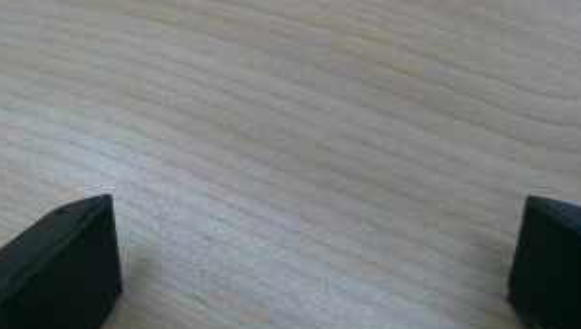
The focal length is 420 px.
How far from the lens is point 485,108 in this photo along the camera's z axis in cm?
12.3

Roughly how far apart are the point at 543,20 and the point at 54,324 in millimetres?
161

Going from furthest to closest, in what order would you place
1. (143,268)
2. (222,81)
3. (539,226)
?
(222,81)
(143,268)
(539,226)

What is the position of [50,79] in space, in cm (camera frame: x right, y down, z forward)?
(-7.3, -2.6, 12.5)

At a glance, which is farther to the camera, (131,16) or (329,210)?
(131,16)

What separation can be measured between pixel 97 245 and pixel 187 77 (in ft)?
0.221

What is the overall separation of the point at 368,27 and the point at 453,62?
2.9 centimetres

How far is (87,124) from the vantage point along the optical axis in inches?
4.64

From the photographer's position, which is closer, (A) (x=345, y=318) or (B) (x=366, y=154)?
(A) (x=345, y=318)

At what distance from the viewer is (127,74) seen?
12.7 cm

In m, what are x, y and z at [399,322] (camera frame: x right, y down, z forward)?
(0.025, 0.036, 0.094)

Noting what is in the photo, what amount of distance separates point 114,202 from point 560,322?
0.331 ft

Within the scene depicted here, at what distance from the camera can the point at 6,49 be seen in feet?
0.431

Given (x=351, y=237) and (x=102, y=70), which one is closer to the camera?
(x=351, y=237)

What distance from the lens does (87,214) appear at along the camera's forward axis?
0.072 meters

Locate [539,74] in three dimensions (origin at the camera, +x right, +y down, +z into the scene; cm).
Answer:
(7.6, -2.7, 13.0)

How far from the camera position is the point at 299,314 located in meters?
0.094

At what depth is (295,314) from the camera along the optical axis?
0.094m

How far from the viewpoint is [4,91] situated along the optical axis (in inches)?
4.84

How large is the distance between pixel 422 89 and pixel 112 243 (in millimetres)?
95

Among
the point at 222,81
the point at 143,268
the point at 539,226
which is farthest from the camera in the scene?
the point at 222,81

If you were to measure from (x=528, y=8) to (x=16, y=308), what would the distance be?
0.164 metres

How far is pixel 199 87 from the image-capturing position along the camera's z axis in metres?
0.125
